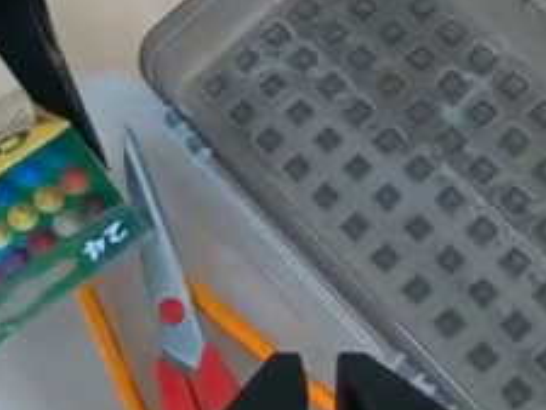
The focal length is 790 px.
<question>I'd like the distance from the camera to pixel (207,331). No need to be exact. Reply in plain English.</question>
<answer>The depth of pixel (207,331) is 31 centimeters.</answer>
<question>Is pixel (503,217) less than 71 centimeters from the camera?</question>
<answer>yes</answer>
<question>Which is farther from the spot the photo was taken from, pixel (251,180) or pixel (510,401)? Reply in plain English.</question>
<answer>Comparing pixel (510,401) and pixel (251,180), the more distant object is pixel (251,180).</answer>
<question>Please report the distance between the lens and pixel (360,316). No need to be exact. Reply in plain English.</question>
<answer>Relative to the camera, pixel (360,316) sits at a depth of 31 centimeters.</answer>
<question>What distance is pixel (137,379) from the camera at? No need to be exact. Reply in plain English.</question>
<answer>Pixel (137,379) appears at a camera distance of 31 centimeters.</answer>
